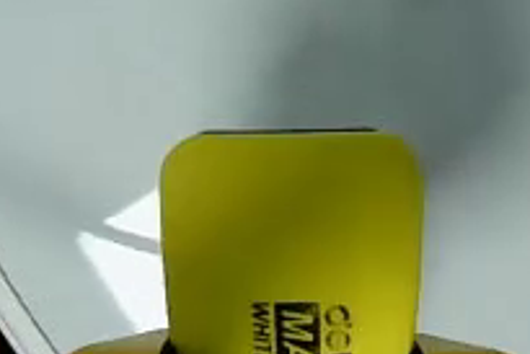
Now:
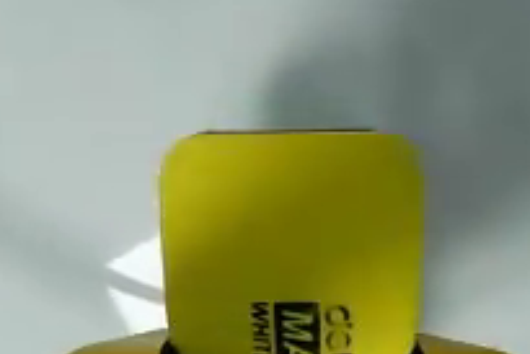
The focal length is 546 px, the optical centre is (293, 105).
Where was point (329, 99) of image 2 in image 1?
[375, 26]
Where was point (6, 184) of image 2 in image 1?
[64, 116]
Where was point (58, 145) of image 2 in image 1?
[119, 75]
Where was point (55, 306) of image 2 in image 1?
[114, 232]
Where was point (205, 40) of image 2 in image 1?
out of view
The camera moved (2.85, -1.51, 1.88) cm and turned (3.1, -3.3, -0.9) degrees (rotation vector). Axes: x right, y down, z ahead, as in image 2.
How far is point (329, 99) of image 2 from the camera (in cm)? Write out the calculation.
Match in image 1: (375, 26)
Lens distortion: small
Corrected for the turn = (375, 26) rotated by (-3.1, 3.3, 0.9) degrees = (408, 57)
Shift in x = 408 - 329 = 79 px
Pixels from centre = 408 - 293 = 115 px
Depth = (focal length · move right - pixels from centre · move ahead) / shift = (546 · 2.85 - 115 · 1.88) / 79 = (1556.1 - 216.2) / 79 = 1339.9 / 79 = 17.0 cm
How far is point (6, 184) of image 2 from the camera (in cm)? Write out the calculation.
Match in image 1: (64, 116)
Lens distortion: too large to triangulate
Estimated depth ≈ 17.3 cm
